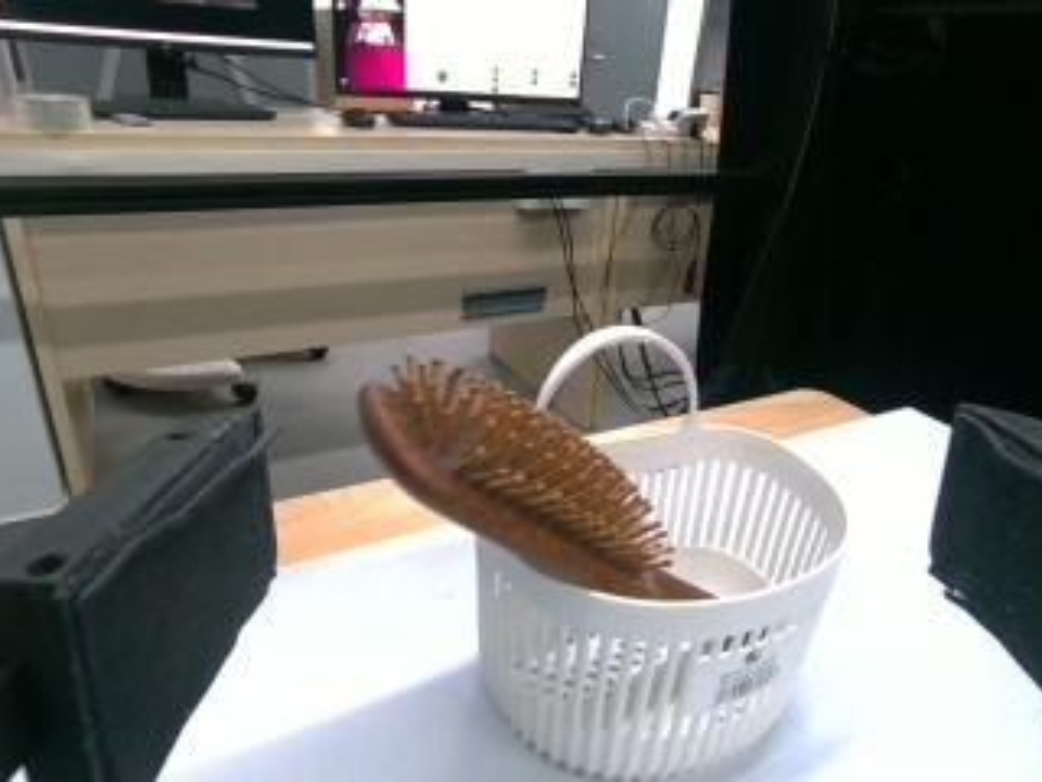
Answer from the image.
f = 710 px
longest dimension the brown wooden hairbrush
Report lengths in metres. Reply in plain English. I'd guess 0.12 m.
In three-dimensional space, how far apart are the brown wooden hairbrush near (486,461) and the basket near (636,685)? Report lengths in metres. Reply in plain English. Approximately 0.11 m.
Depth to the basket, please. Report lengths in metres. Reply in plain English. Somewhere near 0.26 m.
